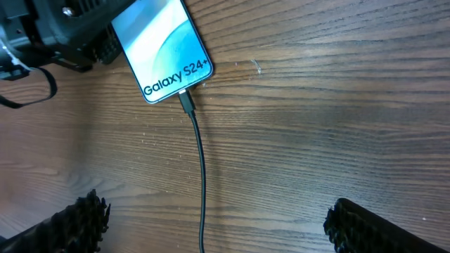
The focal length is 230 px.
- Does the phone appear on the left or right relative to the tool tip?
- Left.
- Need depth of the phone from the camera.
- About 23.7 cm.
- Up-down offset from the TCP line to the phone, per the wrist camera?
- 3.3 cm up.
